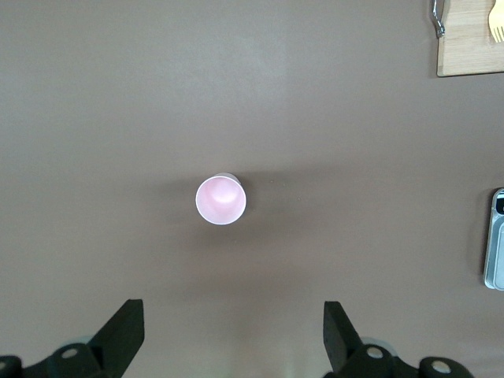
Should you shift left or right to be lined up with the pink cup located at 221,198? left
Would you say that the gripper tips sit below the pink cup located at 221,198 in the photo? yes
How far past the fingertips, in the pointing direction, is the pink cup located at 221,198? 14.7 inches
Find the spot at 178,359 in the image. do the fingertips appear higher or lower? higher
